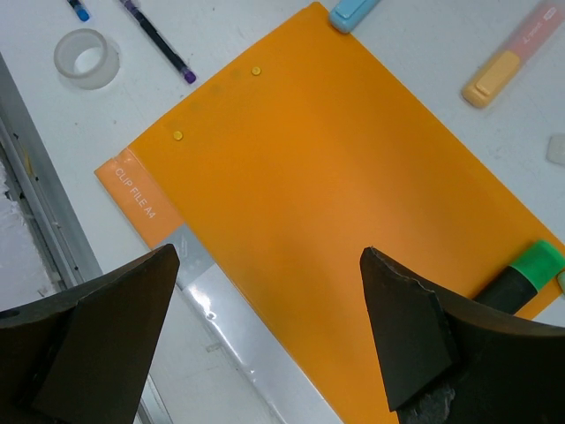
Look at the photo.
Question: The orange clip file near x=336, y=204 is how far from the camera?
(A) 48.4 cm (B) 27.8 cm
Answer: (B)

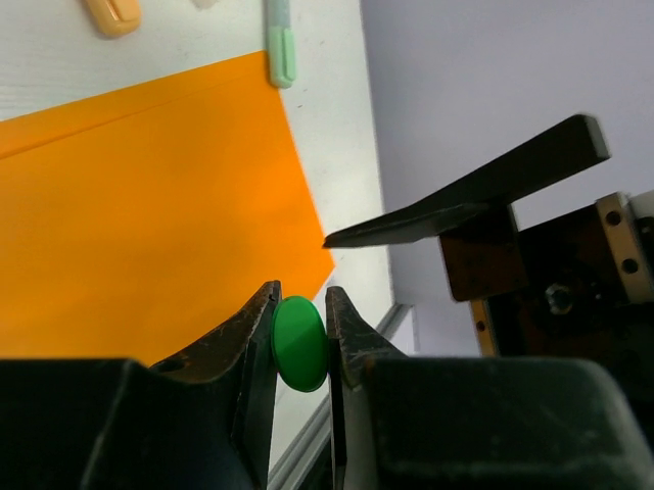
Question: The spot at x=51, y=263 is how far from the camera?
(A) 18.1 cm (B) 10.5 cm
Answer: (A)

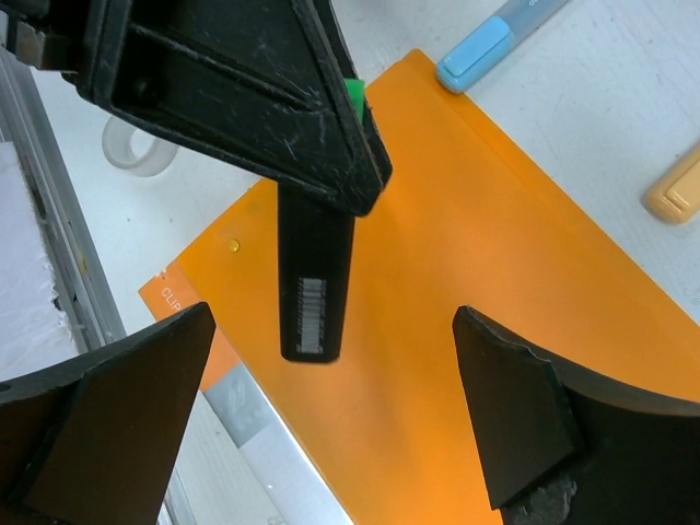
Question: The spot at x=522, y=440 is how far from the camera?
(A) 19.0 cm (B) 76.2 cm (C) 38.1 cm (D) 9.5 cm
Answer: (D)

